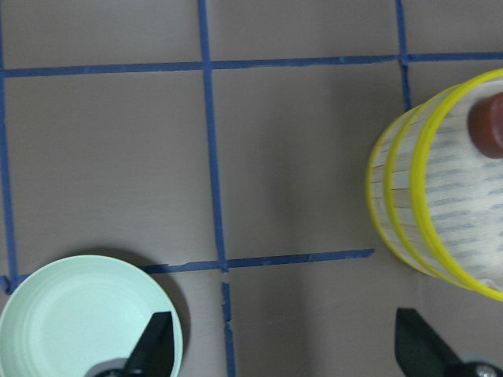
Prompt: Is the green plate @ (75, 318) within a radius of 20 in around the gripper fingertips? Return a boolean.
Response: True

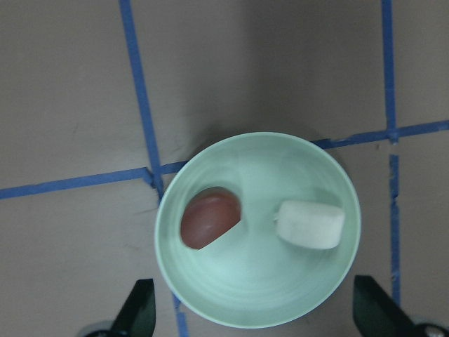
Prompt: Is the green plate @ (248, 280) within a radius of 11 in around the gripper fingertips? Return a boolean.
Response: True

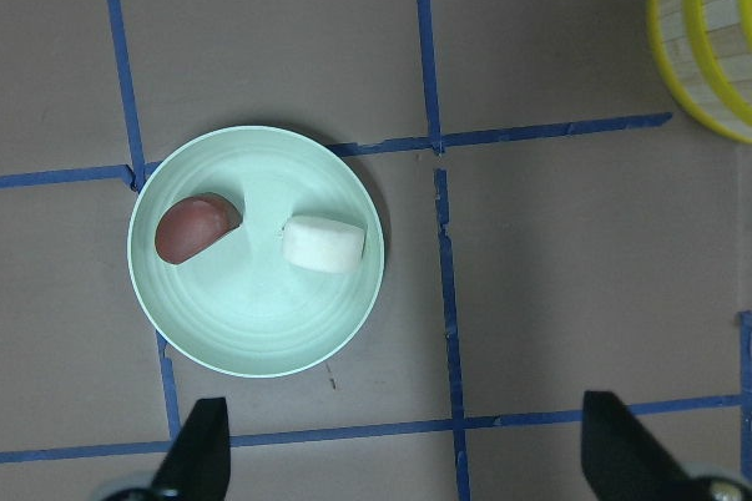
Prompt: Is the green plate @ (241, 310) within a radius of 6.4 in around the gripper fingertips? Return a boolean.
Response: False

